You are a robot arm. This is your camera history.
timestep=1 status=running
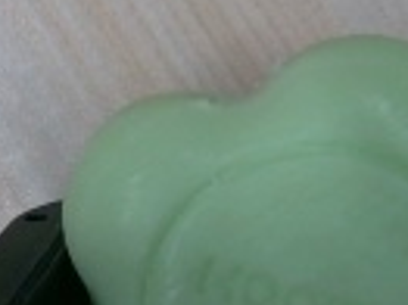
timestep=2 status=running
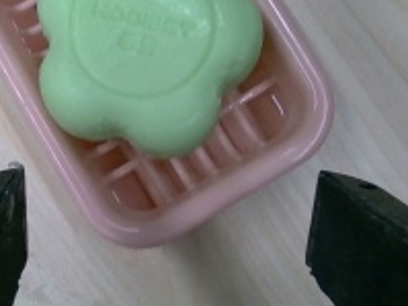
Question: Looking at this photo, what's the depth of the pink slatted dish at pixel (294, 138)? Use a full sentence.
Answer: Measured from the camera, the pink slatted dish at pixel (294, 138) is 138 millimetres away.

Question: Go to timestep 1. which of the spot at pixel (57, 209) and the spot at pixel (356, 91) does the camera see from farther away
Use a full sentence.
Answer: Given the spot at pixel (57, 209) and the spot at pixel (356, 91), the farther one from the lens is the spot at pixel (57, 209).

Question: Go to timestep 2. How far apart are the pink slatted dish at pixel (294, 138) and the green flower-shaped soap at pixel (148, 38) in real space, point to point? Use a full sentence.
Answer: The distance separating the pink slatted dish at pixel (294, 138) and the green flower-shaped soap at pixel (148, 38) is roughly 52 millimetres.

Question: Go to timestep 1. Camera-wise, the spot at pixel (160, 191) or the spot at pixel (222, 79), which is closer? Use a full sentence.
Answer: Measured from the camera, the closer of the spot at pixel (160, 191) and the spot at pixel (222, 79) is the spot at pixel (160, 191).

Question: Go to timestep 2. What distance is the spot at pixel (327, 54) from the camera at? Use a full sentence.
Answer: The estimated depth of the spot at pixel (327, 54) from the camera is 177 millimetres.

